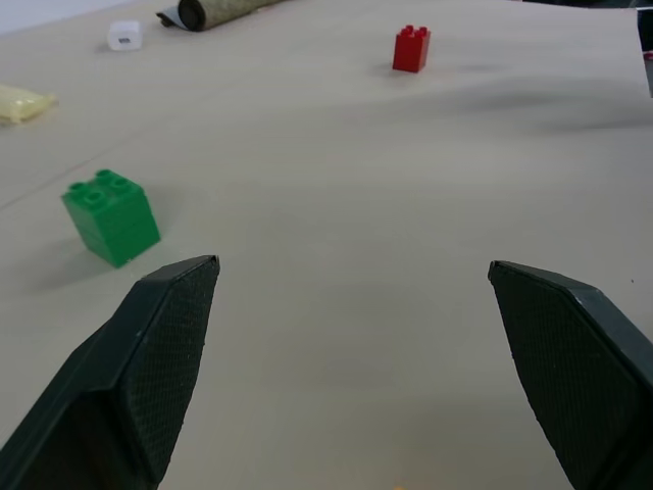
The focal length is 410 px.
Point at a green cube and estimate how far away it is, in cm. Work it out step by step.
Position in the image: (110, 216)
Opposite edges: (93, 177), (134, 257)
Size in pixels = sqrt((134 - 93)^2 + (257 - 177)^2) = 90 px
Actual size ≈ 4.9 cm
Depth = focal length * actual size / size in pixels = 410 * 4.9 / 90 = 22.3 cm
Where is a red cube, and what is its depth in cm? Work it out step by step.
Position in the image: (410, 47)
Opposite edges: (407, 72), (414, 27)
Size in pixels = sqrt((414 - 407)^2 + (72 - 27)^2) = 46 px
Actual size ≈ 4.7 cm
Depth = focal length * actual size / size in pixels = 410 * 4.7 / 46 = 41.9 cm
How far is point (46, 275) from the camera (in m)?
0.221
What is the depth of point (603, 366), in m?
0.062
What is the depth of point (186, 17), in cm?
55.4
